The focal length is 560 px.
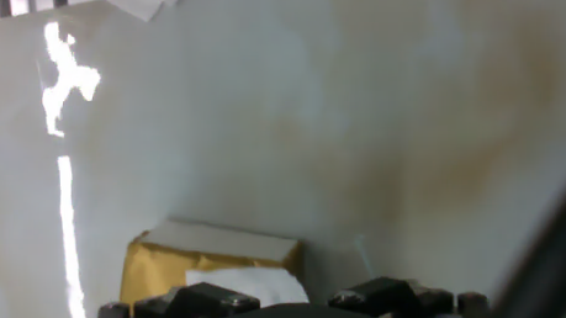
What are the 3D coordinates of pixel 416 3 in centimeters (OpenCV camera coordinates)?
(7.9, -9.2, 32.3)

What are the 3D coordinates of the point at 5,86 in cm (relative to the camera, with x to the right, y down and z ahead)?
(-18.0, -4.7, 36.9)

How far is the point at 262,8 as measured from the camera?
0.34 metres

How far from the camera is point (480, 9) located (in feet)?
1.04

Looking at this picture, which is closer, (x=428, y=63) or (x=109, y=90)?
(x=428, y=63)

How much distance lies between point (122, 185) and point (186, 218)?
0.05 metres

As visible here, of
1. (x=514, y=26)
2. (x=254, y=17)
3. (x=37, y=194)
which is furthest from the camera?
(x=37, y=194)

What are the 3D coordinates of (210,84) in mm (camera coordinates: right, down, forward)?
(-45, -47, 346)

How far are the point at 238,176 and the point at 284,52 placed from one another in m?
0.08

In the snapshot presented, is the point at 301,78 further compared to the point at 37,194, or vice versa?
the point at 37,194

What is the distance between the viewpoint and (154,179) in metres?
0.36

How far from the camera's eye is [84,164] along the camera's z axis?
1.190 feet

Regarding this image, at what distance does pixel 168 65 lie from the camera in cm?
35.0

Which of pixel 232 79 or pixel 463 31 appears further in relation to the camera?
pixel 232 79

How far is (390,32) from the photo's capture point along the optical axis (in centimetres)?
32.7

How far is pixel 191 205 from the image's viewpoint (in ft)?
1.16

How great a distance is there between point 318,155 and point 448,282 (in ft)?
0.35

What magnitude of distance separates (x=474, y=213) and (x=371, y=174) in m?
0.06

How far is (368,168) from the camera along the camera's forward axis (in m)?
0.33

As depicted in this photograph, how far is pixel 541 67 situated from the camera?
1.031 ft

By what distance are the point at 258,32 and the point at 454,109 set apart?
12.7 centimetres

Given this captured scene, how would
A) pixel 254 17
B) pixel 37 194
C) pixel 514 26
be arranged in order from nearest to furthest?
pixel 514 26, pixel 254 17, pixel 37 194

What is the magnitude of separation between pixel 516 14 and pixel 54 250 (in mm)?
320
